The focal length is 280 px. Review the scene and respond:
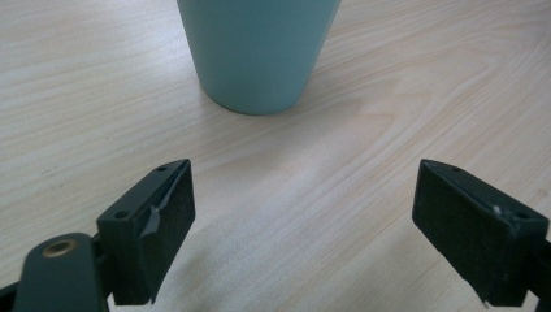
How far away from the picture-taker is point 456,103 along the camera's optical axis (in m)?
0.197

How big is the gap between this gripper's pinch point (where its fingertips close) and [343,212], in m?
0.043

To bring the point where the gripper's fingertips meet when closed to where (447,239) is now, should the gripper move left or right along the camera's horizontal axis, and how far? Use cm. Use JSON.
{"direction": "right", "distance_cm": 4.0}

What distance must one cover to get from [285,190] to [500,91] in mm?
189

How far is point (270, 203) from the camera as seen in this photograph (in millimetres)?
139

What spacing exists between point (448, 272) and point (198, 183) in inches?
5.02

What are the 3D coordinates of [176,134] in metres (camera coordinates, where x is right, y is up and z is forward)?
(-0.054, 0.012, 0.153)

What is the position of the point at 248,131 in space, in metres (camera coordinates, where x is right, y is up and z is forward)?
(-0.015, 0.014, 0.160)

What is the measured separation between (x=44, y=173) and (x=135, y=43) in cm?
10.1

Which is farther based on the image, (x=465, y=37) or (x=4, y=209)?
(x=465, y=37)

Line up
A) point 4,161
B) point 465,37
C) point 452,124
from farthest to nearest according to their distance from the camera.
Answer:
point 465,37 > point 452,124 > point 4,161

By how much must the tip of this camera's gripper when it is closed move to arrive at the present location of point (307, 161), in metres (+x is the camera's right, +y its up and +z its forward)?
(0.008, 0.004, 0.041)

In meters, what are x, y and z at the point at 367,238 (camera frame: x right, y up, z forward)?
(0.044, -0.040, 0.136)

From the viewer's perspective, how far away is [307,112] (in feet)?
0.570

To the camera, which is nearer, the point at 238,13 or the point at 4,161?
the point at 238,13

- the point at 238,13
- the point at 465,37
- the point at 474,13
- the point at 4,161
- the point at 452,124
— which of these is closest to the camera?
the point at 238,13

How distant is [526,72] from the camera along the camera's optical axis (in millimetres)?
229

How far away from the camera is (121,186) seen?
134 millimetres

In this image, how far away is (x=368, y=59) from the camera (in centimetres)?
21.0

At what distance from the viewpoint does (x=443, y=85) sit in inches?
8.10

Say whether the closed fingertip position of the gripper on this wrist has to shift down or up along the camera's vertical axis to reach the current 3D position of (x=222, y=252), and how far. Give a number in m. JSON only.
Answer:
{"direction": "down", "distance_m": 0.035}

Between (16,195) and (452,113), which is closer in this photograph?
(16,195)

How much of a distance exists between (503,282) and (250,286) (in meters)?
0.087

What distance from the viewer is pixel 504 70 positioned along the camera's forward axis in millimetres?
226

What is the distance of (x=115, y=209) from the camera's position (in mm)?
66

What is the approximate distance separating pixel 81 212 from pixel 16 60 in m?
0.113

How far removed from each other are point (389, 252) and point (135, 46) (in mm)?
196
